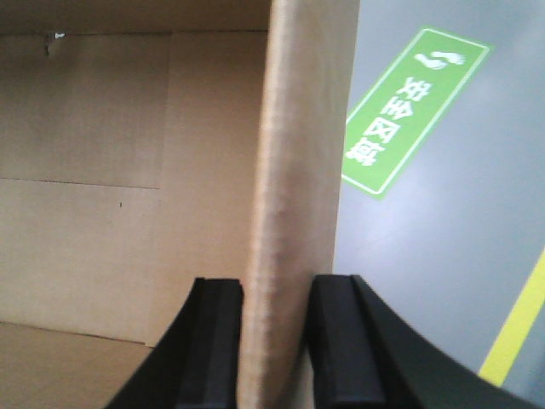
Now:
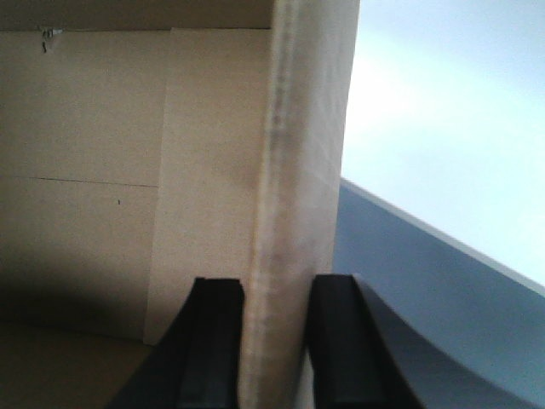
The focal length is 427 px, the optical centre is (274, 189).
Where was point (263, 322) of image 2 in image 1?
moved
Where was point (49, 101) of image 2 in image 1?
[59, 104]
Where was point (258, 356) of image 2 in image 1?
moved
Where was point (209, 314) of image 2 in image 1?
on the gripper
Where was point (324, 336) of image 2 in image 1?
on the gripper
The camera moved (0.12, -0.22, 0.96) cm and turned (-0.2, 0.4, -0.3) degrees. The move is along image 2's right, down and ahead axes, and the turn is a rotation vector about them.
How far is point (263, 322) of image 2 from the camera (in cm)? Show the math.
In image 1: it moved, so can't triangulate
Depth ≈ 8.0 cm
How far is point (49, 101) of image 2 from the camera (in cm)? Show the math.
In image 1: (59, 104)
Lens distortion: small
Corrected for the turn = (59, 104) rotated by (0.2, -0.4, 0.3) degrees = (56, 101)
Parallax in x = 56 − 49 = 7 px, too small to triangulate
Depth ≈ 37.2 cm
